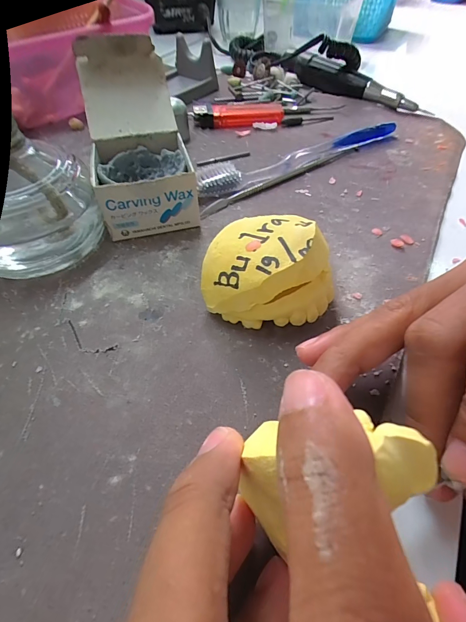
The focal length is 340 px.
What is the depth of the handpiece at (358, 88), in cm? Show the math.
Opposite edges: (289, 61), (433, 115)
Real size across the line of sight ≈ 15.3 cm
Size in the image = √((433 - 289)² + (115 - 61)²) = 154 px
Depth = focal length × real size / size in the image = 340 × 15.3 / 154 = 33.8 cm
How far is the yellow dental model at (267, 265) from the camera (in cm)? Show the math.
Opposite edges: (200, 277), (332, 277)
Real size across the line of sight ≈ 6.3 cm
Size in the image = 332 - 200 = 132 px
Depth = focal length × real size / size in the image = 340 × 6.3 / 132 = 16.2 cm
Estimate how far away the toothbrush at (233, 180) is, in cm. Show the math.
Opposite edges: (196, 177), (391, 135)
Real size across the line of sight ≈ 15.0 cm
Size in the image = √((391 - 196)² + (177 - 135)²) = 199 px
Depth = focal length × real size / size in the image = 340 × 15.0 / 199 = 25.6 cm
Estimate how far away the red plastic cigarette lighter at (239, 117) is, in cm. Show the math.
Opposite edges: (193, 117), (284, 115)
Real size across the line of sight ≈ 8.1 cm
Size in the image = √((284 - 193)² + (117 - 115)²) = 91 px
Depth = focal length × real size / size in the image = 340 × 8.1 / 91 = 30.3 cm
